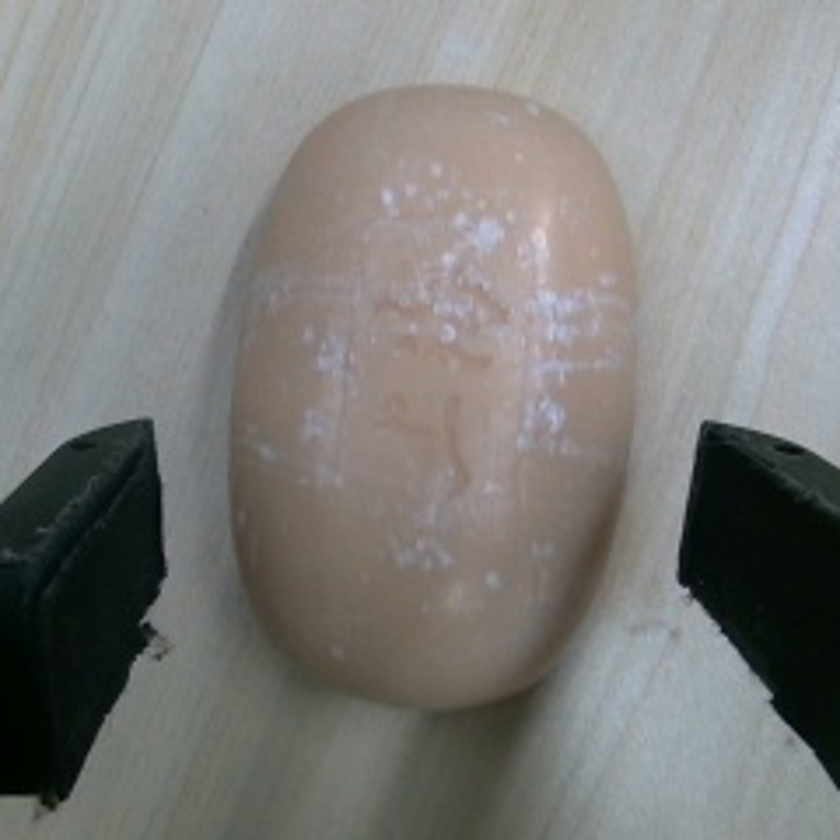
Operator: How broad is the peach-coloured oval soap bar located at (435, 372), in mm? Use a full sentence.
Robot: To grasp the peach-coloured oval soap bar located at (435, 372), the gripper must open about 55 mm.
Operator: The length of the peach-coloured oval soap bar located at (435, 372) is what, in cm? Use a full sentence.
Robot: A ruler laid along the peach-coloured oval soap bar located at (435, 372) would read about 8.8 cm.
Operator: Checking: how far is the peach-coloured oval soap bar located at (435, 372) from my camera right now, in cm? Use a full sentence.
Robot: The z-distance from the camera to the peach-coloured oval soap bar located at (435, 372) is 10.2 cm.
